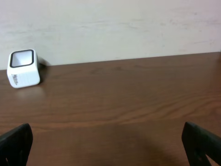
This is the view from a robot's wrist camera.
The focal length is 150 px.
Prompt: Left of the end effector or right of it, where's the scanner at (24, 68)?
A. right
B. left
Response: B

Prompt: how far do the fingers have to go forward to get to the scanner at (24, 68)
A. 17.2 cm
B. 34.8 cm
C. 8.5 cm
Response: B

